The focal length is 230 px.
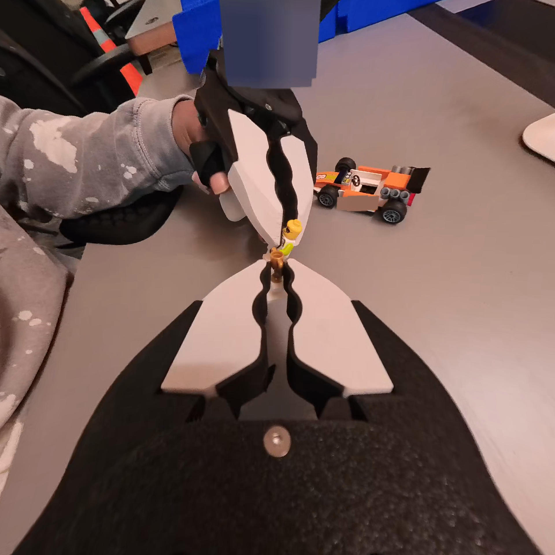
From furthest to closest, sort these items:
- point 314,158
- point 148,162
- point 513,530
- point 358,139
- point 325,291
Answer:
1. point 358,139
2. point 148,162
3. point 314,158
4. point 325,291
5. point 513,530

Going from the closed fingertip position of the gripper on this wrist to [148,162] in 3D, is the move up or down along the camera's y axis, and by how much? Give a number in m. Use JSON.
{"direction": "up", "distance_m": 0.115}

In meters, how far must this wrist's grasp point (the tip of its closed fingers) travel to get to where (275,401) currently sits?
0.101

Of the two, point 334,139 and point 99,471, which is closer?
point 99,471

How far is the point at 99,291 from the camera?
0.261m

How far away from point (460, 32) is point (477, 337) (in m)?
0.468

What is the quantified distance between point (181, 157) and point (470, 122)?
31.5 centimetres

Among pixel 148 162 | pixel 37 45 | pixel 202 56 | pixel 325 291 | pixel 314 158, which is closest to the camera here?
pixel 325 291

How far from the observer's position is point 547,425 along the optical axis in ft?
0.429

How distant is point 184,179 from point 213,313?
237 mm

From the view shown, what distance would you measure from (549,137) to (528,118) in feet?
0.126

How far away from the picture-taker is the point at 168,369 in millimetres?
68

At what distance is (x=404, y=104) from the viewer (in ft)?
0.974

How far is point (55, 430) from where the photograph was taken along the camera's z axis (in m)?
0.195

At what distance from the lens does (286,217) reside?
159 mm

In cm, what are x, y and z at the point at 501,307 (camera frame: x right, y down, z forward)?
(15.8, 2.1, 16.4)

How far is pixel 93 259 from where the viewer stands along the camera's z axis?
0.290m

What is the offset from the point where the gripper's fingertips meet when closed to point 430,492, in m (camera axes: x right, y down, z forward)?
(0.028, 0.048, -0.102)

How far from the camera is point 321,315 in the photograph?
0.288 ft

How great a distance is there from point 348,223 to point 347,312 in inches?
6.29

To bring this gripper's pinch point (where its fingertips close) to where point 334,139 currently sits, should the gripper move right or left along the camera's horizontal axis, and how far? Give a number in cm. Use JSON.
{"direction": "right", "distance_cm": 7.3}

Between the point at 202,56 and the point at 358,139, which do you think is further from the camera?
the point at 202,56

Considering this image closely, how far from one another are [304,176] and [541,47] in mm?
391

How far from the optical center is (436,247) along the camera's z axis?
0.196 meters

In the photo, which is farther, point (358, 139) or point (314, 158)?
point (358, 139)

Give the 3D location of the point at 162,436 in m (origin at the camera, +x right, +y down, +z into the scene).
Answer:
(-0.025, 0.034, 0.050)

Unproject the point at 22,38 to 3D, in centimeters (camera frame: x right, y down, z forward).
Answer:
(-73.5, -69.1, 67.2)
